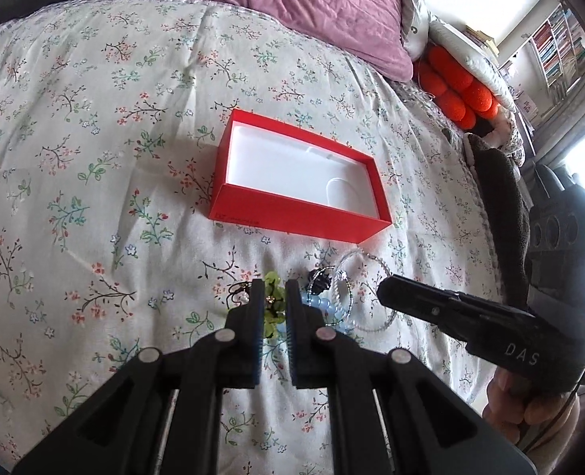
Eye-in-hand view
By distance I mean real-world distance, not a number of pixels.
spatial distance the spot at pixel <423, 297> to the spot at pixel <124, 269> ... 0.205 m.
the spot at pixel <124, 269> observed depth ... 0.157 m.
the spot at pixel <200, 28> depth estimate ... 0.259 m.
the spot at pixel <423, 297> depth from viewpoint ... 0.122 m.
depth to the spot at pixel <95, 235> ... 0.151 m.
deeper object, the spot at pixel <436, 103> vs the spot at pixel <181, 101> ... The spot at pixel <436, 103>.
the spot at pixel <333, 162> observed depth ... 0.266 m.
